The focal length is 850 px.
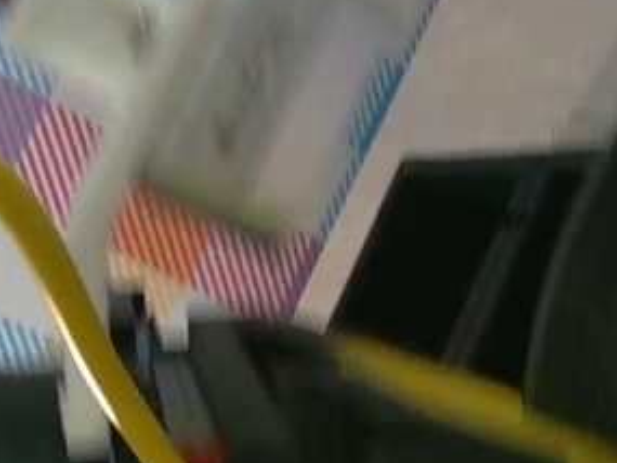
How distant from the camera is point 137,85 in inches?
4.50

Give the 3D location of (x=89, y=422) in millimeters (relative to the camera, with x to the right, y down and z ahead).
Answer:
(-33, 29, 125)

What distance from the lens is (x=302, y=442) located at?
129mm

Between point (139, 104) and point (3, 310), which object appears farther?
point (3, 310)

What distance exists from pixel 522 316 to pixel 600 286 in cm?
21.2

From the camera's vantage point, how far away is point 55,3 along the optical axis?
143 mm

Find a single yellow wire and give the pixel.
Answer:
(37, 217)

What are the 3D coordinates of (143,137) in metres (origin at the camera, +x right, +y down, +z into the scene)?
(-0.022, -0.013, 0.113)

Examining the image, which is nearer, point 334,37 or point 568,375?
point 334,37

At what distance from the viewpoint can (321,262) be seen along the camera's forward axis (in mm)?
703

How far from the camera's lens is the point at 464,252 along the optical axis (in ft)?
1.57

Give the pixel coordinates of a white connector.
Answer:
[252,94]

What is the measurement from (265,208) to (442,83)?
568mm

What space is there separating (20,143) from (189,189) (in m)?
0.58

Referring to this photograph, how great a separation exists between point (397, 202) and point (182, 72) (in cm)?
36.7

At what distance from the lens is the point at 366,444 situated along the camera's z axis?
12.9 centimetres

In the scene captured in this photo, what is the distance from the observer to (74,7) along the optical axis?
143mm

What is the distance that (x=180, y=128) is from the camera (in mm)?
115

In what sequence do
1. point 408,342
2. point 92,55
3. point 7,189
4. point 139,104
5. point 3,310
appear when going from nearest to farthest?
1. point 7,189
2. point 139,104
3. point 92,55
4. point 408,342
5. point 3,310
